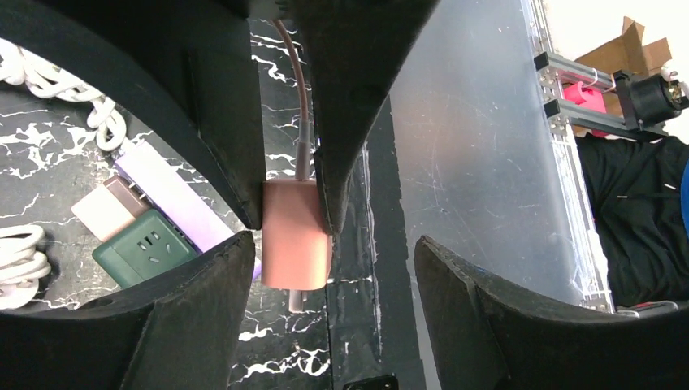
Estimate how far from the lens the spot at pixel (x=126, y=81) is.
about 70mm

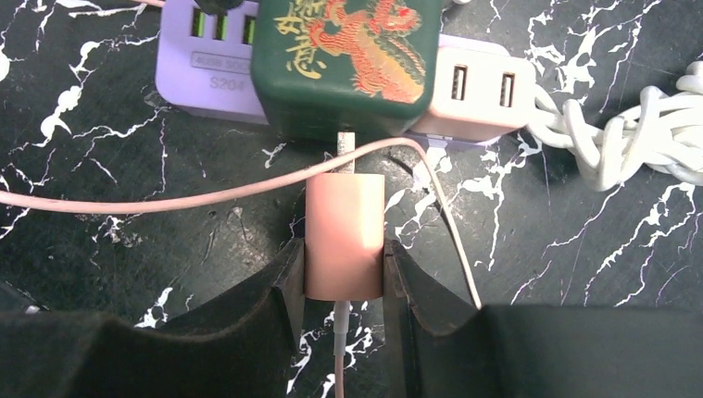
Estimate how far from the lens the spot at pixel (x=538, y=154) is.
about 222mm

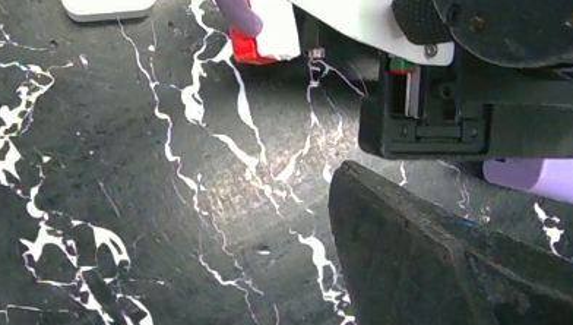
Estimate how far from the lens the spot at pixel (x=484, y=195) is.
about 397mm

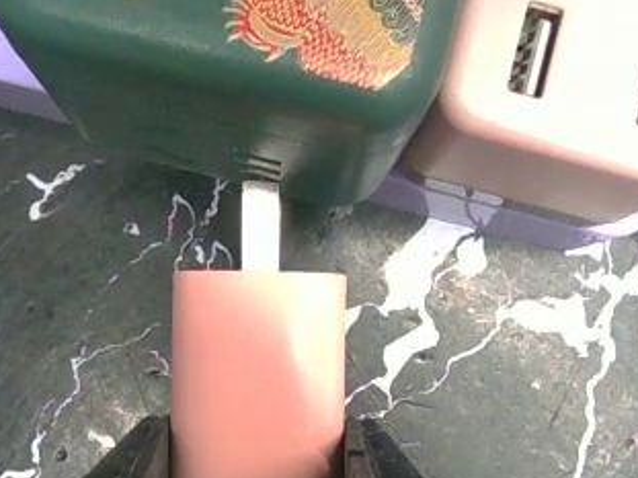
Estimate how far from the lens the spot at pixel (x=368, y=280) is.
about 194mm

